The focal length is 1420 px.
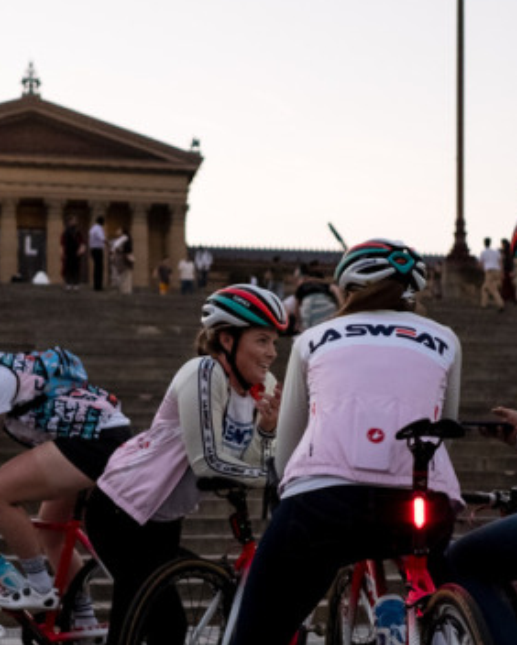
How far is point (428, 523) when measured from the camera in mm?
3765

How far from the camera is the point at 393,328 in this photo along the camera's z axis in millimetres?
3861

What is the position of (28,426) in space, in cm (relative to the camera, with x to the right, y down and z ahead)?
(-99, 45, 614)

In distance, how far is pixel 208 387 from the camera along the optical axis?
468 cm

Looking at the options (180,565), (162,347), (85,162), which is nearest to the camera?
(180,565)

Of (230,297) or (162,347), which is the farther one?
(162,347)

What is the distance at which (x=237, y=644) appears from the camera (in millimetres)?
3908

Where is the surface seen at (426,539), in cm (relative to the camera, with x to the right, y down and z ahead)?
(45, 58, 380)

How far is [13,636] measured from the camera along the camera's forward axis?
328 inches

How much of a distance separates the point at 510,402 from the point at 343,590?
401 inches

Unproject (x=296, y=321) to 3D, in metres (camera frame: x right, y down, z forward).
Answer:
(0.40, -0.01, 15.04)

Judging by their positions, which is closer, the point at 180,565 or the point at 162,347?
the point at 180,565

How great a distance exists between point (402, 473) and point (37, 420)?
2687mm

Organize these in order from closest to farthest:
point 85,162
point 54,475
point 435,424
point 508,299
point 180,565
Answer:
point 435,424, point 180,565, point 54,475, point 508,299, point 85,162

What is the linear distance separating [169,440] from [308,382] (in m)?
1.09

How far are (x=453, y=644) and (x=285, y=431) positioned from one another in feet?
2.68

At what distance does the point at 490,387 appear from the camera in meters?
15.3

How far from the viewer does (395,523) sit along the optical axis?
3777 mm

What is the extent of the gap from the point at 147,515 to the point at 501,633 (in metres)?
1.34

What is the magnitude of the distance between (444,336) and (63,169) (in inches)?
2537

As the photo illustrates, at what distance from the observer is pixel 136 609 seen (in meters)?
4.54

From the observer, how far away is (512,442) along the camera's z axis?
4.30m

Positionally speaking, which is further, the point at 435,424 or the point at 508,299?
the point at 508,299
